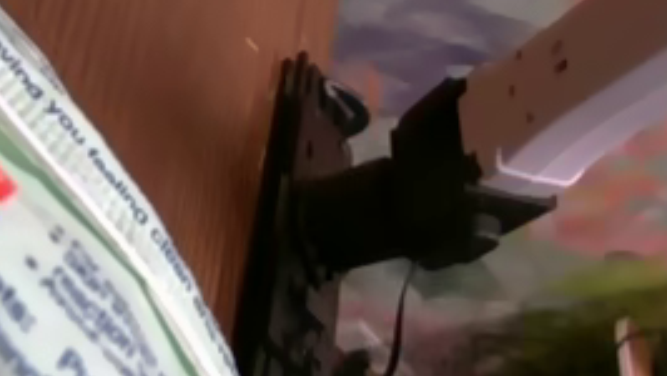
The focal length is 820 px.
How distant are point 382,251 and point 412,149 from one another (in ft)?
0.220

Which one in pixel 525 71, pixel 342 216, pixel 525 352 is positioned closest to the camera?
pixel 525 71

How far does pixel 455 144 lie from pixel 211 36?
0.614 feet

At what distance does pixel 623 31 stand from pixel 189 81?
0.244 metres

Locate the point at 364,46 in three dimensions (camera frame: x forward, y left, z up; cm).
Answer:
(112.0, -3.5, 18.3)

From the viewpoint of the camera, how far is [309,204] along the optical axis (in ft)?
1.703

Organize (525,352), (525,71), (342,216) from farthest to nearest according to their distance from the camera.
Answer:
(525,352) → (342,216) → (525,71)

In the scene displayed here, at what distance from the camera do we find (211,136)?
0.513m

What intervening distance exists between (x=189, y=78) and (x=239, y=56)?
71 millimetres

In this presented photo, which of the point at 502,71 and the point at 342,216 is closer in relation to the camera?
the point at 502,71

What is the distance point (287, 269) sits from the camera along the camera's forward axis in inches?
19.50

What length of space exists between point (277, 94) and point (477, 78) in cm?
19.6

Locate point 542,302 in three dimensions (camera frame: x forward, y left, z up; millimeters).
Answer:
(1500, -354, -201)

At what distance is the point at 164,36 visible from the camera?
1.634ft

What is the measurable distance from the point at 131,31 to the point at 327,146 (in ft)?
0.582

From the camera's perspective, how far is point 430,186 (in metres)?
0.464

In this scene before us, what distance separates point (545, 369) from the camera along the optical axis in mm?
1634

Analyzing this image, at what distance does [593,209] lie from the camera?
4.338 ft

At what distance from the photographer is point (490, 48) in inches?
43.67

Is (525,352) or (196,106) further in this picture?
(525,352)

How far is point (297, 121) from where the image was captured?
573mm

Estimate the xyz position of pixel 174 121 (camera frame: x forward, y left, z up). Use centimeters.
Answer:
(48.1, 9.5, 4.0)

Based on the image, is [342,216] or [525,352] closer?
[342,216]
